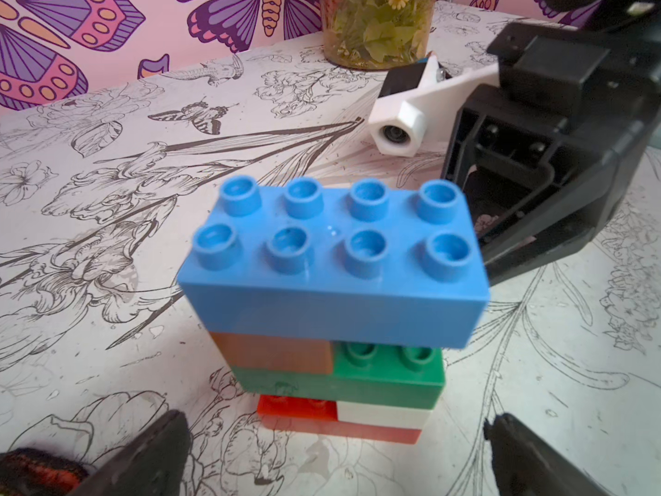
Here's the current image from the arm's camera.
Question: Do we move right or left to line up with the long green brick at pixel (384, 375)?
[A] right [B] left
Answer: A

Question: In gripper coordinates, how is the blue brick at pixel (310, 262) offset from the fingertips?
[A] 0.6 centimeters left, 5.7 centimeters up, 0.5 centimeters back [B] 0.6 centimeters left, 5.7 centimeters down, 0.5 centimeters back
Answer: A

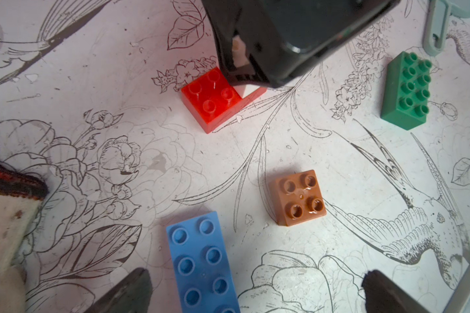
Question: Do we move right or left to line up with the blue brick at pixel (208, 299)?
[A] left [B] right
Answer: A

